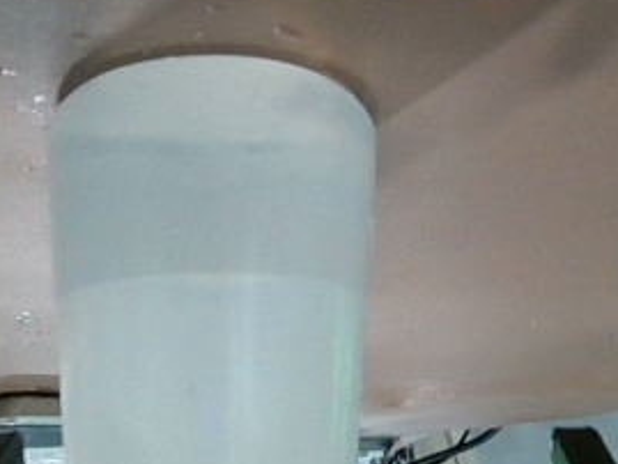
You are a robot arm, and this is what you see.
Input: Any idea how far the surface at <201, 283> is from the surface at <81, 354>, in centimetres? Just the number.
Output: 2.8
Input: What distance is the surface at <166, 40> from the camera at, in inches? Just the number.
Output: 6.4
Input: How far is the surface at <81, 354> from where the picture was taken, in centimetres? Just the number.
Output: 16.8
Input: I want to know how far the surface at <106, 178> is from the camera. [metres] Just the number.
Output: 0.167
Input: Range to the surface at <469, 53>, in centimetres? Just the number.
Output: 17.2
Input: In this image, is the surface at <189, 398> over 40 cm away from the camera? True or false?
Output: false
